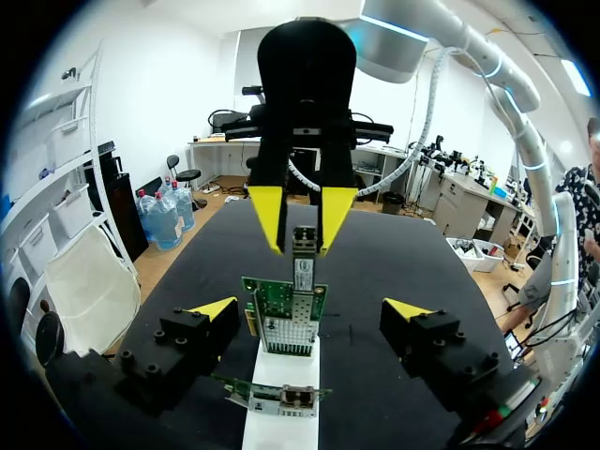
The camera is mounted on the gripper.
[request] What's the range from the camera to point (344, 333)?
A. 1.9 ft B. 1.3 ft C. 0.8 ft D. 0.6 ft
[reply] C
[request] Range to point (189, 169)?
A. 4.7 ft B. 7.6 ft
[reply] B
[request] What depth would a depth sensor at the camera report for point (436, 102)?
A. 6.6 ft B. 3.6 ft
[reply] A
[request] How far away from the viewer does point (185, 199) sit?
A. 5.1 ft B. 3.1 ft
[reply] A
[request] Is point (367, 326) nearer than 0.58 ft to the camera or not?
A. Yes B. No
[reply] B
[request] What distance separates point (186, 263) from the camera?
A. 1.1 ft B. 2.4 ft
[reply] A
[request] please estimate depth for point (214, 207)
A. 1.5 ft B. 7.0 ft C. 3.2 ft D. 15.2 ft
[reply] B
